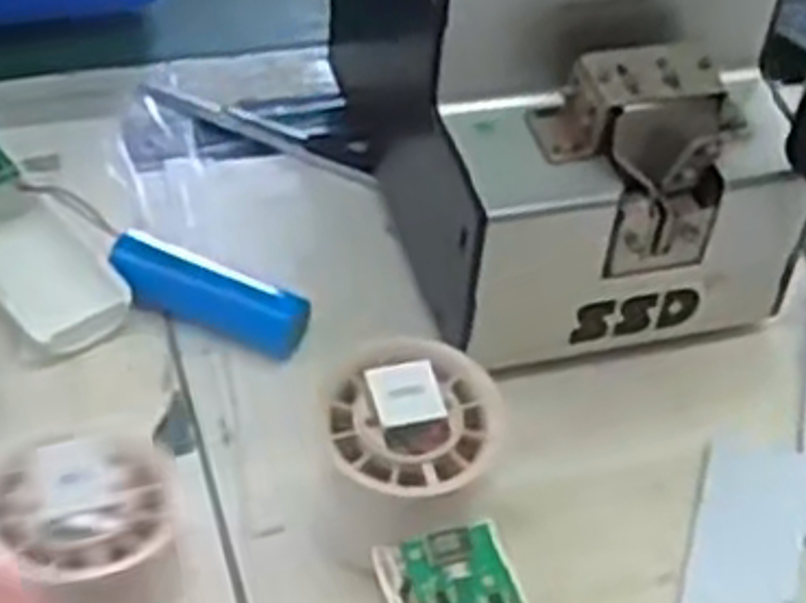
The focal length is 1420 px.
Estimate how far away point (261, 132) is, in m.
0.581
